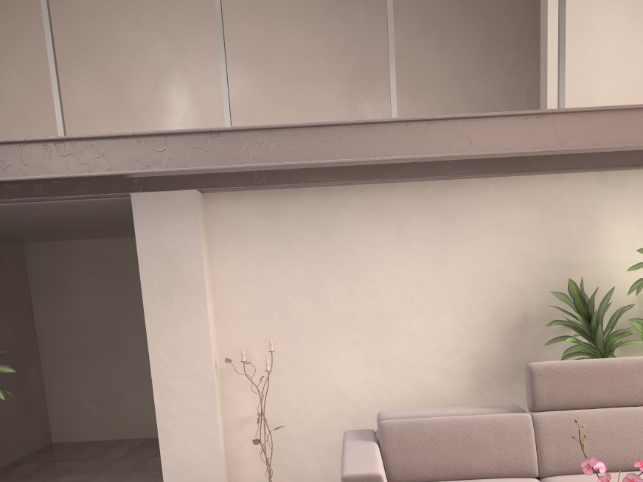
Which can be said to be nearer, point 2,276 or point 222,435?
point 222,435

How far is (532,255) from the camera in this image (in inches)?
172

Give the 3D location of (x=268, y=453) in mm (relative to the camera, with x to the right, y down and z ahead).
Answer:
(-368, 1401, 4360)

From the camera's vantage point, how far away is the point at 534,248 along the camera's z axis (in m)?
4.38

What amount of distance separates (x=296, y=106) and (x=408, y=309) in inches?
104

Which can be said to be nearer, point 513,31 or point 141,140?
point 141,140

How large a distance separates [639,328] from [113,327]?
5062 millimetres

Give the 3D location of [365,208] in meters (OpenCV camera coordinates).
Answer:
(0.28, -0.20, 4.45)

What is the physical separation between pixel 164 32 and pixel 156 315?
10.1ft

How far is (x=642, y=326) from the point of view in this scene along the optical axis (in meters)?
3.68

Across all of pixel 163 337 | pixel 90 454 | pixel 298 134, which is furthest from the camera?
pixel 90 454

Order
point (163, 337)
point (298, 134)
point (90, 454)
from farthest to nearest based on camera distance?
1. point (90, 454)
2. point (163, 337)
3. point (298, 134)

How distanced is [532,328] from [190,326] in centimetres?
221

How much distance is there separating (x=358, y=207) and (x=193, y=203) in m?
1.01

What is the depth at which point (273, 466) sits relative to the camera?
435 cm

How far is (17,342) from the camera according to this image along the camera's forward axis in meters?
6.52

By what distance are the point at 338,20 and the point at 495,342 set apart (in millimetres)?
3337

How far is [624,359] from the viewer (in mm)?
3437

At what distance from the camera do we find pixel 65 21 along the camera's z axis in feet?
21.4

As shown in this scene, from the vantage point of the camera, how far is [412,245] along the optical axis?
4.42 m

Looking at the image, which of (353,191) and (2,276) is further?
(2,276)

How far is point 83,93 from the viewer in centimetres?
647

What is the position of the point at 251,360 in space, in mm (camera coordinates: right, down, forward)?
(-466, 767, 4414)
